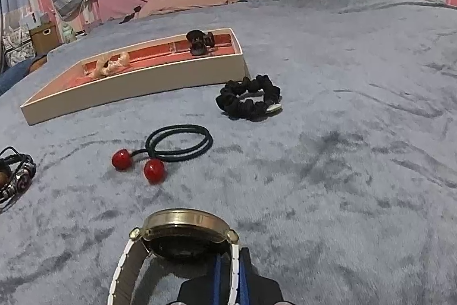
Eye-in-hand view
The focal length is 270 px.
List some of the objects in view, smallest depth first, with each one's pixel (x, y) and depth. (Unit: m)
- red cherry hair tie: [154, 168]; 0.183 m
- black braided bracelet: [228, 100]; 0.242 m
- brown storage box: [162, 64]; 0.287 m
- brown storage box: [45, 38]; 1.597 m

